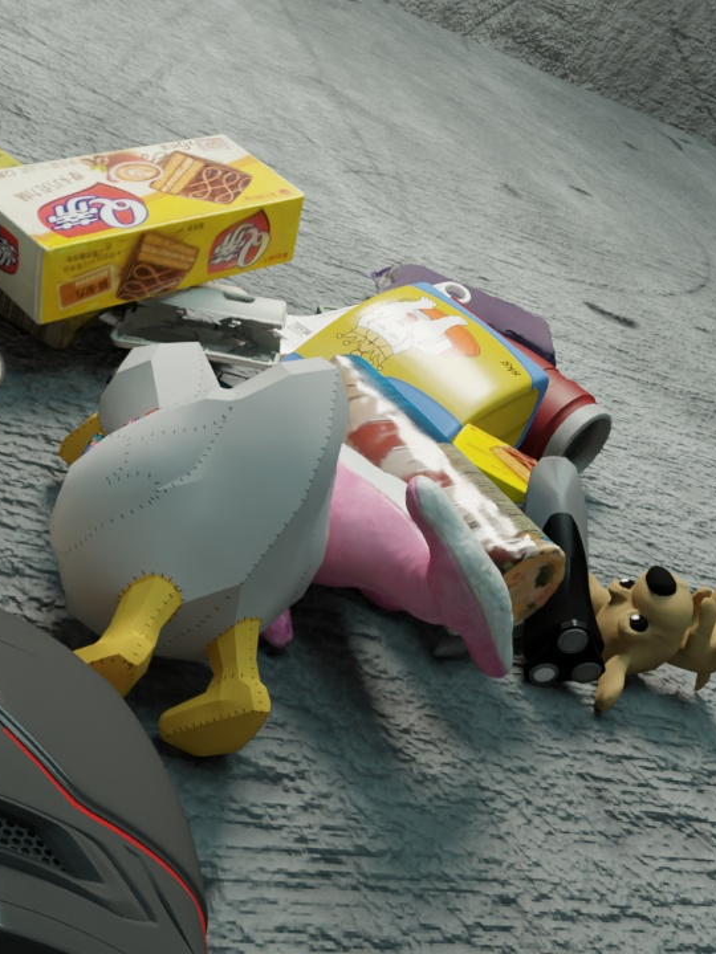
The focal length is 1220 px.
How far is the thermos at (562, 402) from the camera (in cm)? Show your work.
Edges: (467, 292), (588, 467)
Physical size across the line of sight ~ 19.8 cm
Size in pixels = sqrt((588 - 467)**2 + (467 - 292)**2) = 213 px
Distance = focal length * physical size / size in pixels = 1220 * 19.8 / 213 = 113.4 cm
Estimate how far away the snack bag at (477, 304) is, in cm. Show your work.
Edges: (375, 270), (555, 348)
Physical size across the line of sight ~ 20.1 cm
Size in pixels = sqrt((555 - 375)**2 + (348 - 270)**2) = 196 px
Distance = focal length * physical size / size in pixels = 1220 * 20.1 / 196 = 125.1 cm
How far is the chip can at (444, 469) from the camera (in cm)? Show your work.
Edges: (333, 362), (553, 594)
Physical size across the line of sight ~ 22.0 cm
Size in pixels = sqrt((553 - 333)**2 + (594 - 362)**2) = 320 px
Distance = focal length * physical size / size in pixels = 1220 * 22.0 / 320 = 83.9 cm
